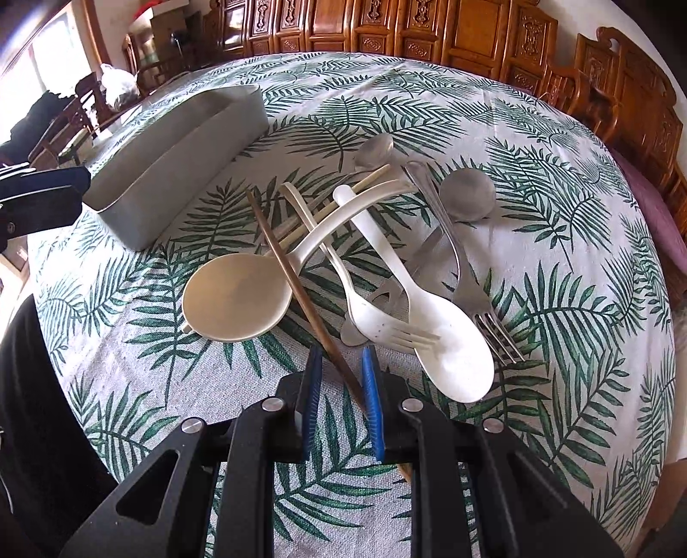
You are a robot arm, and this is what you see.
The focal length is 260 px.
how far past the surface at (x=247, y=393) is the surface at (x=167, y=123), depth-wise
(in inches) Roughly is fine.
4 in

Where along the depth axis is the piled spoons seen at (x=434, y=326), counting from the camera, in inches? Roughly is fine. It may not be in the frame, in which case answer absent.
5 in

How far does the camera sit from the brown chopstick seen at (x=296, y=283), in inches? Roughly is fine. It may not be in the frame, in which case answer absent.
6 in

